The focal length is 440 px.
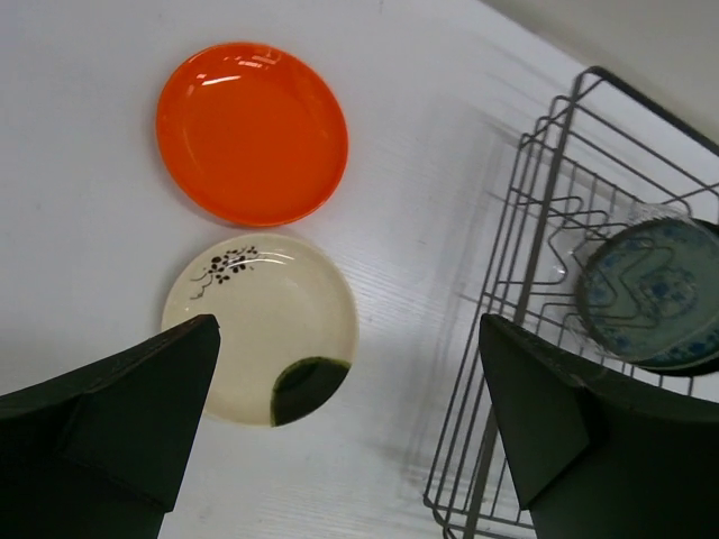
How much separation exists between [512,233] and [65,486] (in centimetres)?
43.5

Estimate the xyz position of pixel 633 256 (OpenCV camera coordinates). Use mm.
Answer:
(276, -20, 445)

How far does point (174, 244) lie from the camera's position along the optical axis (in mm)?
337

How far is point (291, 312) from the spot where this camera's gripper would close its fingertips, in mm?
219

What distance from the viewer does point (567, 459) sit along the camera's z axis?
8.6cm

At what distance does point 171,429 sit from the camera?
0.115 m

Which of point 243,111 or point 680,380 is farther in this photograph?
point 680,380

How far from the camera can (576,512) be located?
0.083 m

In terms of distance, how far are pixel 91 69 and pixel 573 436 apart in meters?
0.391

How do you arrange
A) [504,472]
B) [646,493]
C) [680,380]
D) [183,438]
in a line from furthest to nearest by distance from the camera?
1. [680,380]
2. [504,472]
3. [183,438]
4. [646,493]

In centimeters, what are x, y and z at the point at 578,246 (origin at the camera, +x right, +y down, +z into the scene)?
(23.5, -3.2, 47.7)

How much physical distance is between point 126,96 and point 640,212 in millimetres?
542

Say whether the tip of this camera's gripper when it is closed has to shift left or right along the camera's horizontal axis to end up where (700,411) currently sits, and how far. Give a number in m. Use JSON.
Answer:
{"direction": "right", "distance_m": 0.057}

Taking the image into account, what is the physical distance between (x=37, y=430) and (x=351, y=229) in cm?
32.9

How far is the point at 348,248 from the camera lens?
38.7 cm

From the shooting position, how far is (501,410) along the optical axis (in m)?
0.128

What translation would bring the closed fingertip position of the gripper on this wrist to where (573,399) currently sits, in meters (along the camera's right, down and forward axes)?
(0.046, 0.007, -0.066)

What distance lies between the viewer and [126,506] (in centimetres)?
9.4

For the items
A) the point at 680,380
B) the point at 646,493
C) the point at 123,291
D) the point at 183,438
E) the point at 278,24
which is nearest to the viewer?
the point at 646,493

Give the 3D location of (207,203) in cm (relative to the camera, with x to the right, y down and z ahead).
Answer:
(-12.0, -5.6, 33.9)

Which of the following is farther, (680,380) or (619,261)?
(680,380)

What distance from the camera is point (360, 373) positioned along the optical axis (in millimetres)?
382

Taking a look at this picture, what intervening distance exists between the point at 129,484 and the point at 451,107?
0.425 m

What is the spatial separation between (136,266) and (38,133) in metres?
0.115

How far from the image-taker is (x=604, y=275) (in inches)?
18.05

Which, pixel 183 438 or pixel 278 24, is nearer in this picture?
pixel 183 438

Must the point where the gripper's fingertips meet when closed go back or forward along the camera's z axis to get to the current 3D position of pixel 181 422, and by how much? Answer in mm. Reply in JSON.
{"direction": "back", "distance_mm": 28}
